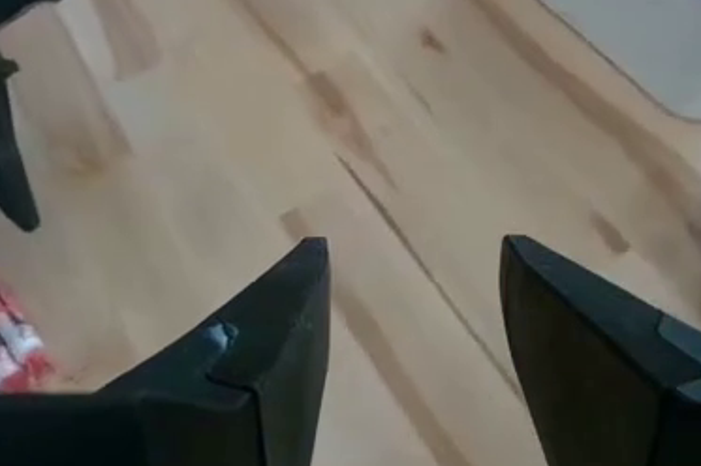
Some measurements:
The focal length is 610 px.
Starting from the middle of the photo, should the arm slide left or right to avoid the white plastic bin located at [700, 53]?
left
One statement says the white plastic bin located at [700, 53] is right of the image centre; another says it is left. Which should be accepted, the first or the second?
the first
